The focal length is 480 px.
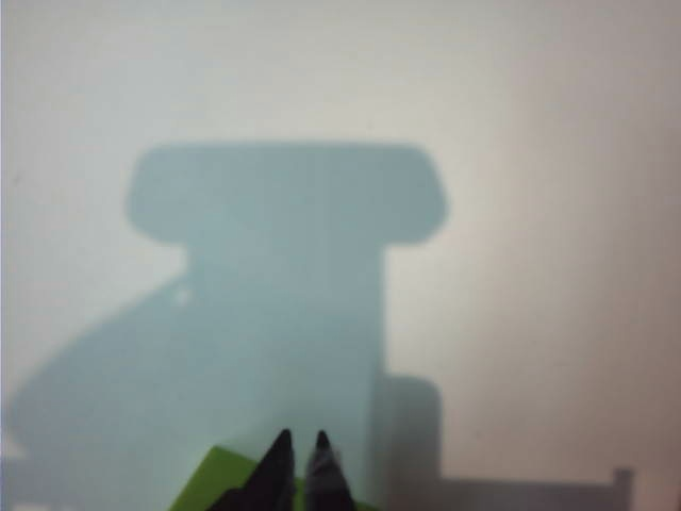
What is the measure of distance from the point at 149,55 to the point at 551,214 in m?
0.110

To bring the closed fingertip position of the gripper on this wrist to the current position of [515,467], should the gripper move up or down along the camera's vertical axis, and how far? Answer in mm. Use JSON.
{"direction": "down", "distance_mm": 20}

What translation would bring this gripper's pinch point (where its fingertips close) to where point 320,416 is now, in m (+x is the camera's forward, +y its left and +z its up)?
(0.039, -0.001, -0.006)

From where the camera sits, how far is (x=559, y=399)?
0.423 feet

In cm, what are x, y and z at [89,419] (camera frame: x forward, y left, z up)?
(13.9, 7.4, -4.7)

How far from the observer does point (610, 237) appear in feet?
0.402

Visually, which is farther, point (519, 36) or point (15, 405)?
point (15, 405)

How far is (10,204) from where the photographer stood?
132 mm

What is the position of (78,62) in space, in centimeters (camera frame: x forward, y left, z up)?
(12.5, 7.0, 5.0)

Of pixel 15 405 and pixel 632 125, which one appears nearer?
pixel 632 125

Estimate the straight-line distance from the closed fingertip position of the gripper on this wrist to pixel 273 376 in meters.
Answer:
0.041

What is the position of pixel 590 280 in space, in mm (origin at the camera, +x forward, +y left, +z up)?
(124, -62, -6)

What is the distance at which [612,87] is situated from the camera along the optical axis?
11.8 cm

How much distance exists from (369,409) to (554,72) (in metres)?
0.099

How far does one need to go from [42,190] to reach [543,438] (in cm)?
15.0

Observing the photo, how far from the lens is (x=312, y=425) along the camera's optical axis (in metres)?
0.135

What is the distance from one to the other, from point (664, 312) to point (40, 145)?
168 mm

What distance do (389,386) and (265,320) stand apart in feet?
0.126

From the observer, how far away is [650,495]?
13.1cm

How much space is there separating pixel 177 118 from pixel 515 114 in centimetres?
8.6

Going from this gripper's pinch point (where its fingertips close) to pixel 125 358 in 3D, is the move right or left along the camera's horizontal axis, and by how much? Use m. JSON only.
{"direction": "left", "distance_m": 0.054}

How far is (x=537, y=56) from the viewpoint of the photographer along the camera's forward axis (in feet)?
0.388

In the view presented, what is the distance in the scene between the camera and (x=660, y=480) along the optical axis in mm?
130

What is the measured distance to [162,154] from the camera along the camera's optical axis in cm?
12.7
